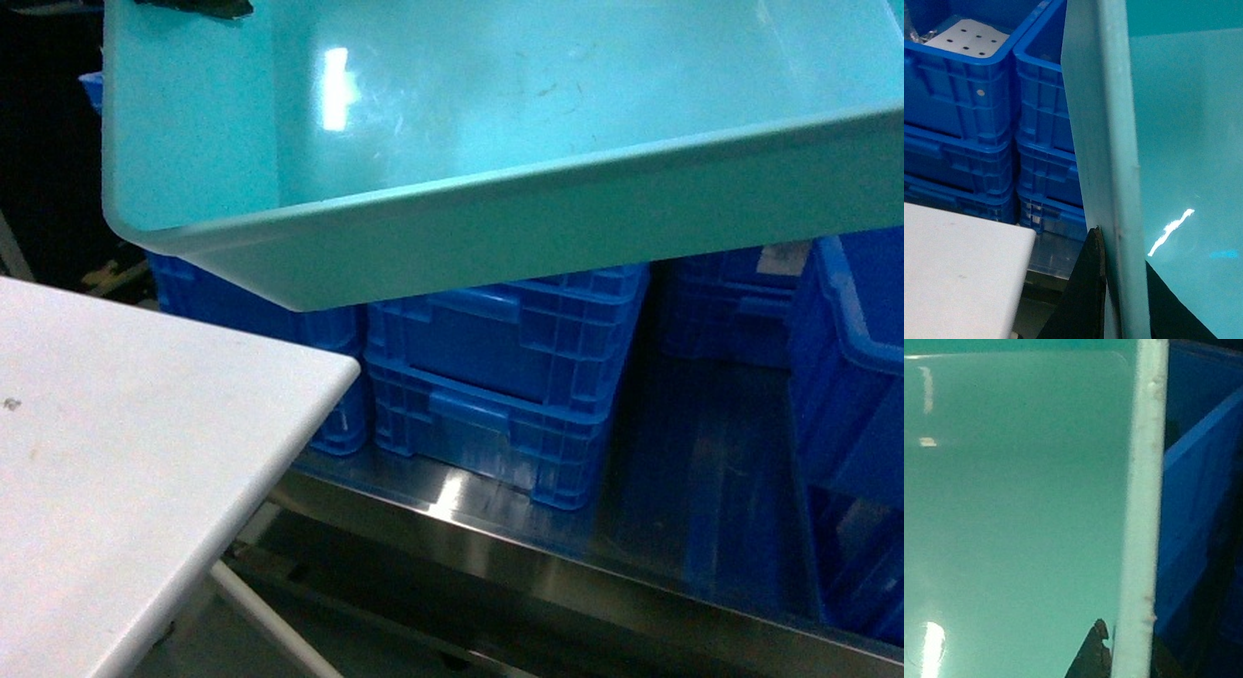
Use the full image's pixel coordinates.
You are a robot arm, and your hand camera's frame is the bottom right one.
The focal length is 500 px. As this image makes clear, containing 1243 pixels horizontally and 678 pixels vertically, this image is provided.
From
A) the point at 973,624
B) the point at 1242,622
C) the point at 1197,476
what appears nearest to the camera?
the point at 973,624

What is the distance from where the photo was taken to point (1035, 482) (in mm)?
175

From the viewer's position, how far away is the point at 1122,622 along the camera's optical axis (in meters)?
0.074

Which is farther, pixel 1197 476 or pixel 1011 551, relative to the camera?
pixel 1197 476

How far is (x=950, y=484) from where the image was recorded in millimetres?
178

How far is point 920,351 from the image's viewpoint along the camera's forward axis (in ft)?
0.625

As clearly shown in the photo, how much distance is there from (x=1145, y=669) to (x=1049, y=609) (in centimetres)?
9.0

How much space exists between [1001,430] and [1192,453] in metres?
0.379

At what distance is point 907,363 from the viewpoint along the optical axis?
0.631ft

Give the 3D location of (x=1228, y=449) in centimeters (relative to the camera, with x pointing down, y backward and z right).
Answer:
(-7.6, -64.1, 19.8)

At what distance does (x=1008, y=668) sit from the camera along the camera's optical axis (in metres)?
0.150

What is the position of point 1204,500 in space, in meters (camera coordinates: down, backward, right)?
(-0.010, -0.652, 0.171)

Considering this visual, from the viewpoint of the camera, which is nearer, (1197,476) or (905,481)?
(905,481)

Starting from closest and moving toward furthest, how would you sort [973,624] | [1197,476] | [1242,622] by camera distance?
[973,624] < [1197,476] < [1242,622]

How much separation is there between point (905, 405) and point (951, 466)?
3.0 centimetres

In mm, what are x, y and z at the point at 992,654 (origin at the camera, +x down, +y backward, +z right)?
(45, -153, -25)

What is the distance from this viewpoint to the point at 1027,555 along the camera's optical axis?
16.7cm

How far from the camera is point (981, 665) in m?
0.152

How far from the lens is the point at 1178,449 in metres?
0.501

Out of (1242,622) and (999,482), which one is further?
(1242,622)

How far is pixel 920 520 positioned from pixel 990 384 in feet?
0.180

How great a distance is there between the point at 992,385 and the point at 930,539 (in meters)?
0.059

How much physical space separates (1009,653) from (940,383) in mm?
102
